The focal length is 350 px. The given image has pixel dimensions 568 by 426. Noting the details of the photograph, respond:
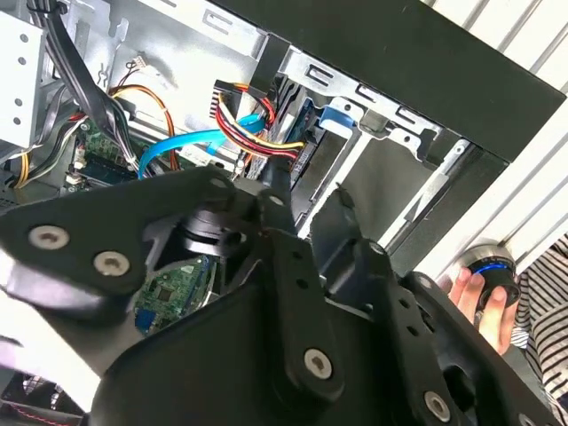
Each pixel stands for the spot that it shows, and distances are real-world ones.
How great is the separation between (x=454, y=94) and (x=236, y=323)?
0.138 m

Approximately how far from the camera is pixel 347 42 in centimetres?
14.0

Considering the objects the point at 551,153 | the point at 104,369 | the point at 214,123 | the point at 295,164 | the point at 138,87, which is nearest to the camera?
the point at 104,369

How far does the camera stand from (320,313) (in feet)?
0.245

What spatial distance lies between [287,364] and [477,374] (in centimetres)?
5.7

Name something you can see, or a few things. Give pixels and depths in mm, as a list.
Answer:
- black case [426, 62]: 145 mm

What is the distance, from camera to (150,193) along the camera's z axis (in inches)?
3.57

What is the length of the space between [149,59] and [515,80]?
0.275 meters

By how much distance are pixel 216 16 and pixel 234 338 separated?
0.125m

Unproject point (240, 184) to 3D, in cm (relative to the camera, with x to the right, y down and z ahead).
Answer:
(-1.4, -0.9, 12.0)

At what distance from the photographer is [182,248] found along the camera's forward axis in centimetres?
10.0

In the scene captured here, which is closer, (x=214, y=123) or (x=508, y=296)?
(x=214, y=123)

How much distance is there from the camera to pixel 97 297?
0.062m

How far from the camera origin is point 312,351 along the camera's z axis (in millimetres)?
65

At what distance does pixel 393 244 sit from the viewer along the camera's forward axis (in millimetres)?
200

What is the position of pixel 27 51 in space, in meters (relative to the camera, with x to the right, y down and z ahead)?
(-0.111, -0.070, 0.152)

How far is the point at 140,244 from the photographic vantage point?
74mm

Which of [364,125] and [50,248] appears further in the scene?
[364,125]
